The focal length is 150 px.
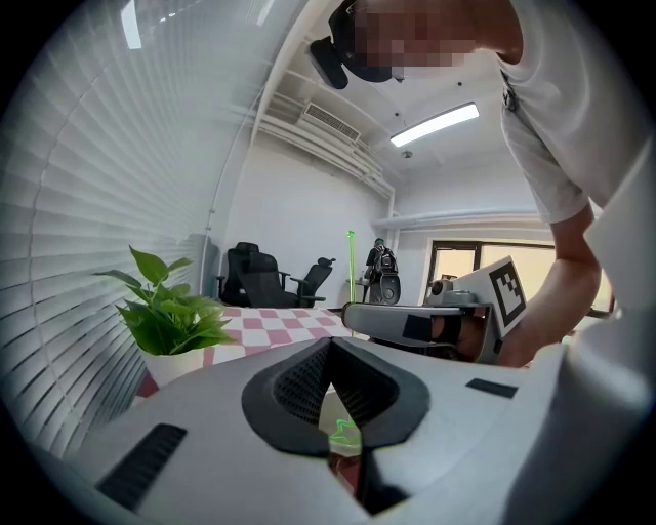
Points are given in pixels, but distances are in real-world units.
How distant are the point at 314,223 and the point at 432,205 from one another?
2.266 m

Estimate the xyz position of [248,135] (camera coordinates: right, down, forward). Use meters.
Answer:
(-0.957, -1.454, 1.321)

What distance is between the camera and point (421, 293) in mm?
2833

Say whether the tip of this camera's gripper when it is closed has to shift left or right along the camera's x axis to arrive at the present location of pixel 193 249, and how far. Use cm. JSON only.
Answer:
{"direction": "left", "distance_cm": 63.7}

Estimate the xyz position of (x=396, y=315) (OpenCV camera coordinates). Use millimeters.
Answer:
(52, 43, 117)

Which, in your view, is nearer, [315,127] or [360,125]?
[315,127]

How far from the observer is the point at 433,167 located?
99.35 inches

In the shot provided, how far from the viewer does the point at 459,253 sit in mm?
2458

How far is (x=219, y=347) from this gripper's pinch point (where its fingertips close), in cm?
36.5

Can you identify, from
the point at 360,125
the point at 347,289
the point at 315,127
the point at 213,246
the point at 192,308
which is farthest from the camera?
the point at 347,289

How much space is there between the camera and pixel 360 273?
326.4cm

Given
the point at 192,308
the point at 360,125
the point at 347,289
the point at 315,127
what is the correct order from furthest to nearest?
the point at 347,289
the point at 360,125
the point at 315,127
the point at 192,308

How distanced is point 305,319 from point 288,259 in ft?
6.218

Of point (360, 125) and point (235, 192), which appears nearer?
point (235, 192)

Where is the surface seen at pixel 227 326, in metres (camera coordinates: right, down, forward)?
(-0.314, 0.189, 0.386)

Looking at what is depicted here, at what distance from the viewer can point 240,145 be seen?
1061mm

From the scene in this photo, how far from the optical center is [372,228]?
3.390 metres

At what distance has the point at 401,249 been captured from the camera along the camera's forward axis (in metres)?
3.250

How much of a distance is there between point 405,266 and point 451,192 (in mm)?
1741

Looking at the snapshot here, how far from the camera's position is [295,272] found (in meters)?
2.444

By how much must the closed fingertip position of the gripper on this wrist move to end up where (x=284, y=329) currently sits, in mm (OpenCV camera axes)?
(-164, 163, 354)

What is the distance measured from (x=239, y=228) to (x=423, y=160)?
3.526 metres

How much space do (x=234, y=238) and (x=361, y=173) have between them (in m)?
2.452

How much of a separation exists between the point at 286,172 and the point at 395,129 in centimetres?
192.0

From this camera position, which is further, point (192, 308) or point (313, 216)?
point (313, 216)

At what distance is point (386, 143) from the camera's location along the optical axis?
2201 millimetres

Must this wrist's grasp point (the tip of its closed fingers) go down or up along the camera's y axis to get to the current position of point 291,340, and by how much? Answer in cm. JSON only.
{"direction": "down", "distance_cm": 17.1}
